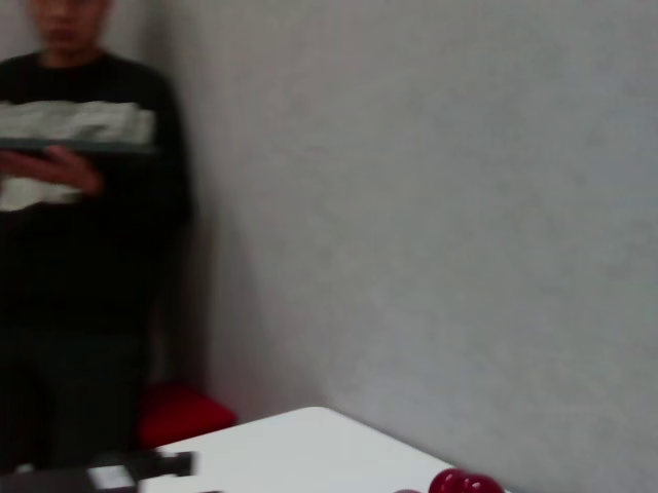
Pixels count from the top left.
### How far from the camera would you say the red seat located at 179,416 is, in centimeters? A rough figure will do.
140 centimetres

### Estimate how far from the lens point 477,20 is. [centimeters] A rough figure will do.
70 centimetres

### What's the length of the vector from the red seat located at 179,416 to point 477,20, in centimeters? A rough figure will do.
107 centimetres

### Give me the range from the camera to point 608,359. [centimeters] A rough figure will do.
60 centimetres

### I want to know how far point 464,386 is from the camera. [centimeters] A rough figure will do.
76 centimetres

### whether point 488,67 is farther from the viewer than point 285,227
No

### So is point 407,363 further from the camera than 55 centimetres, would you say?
Yes

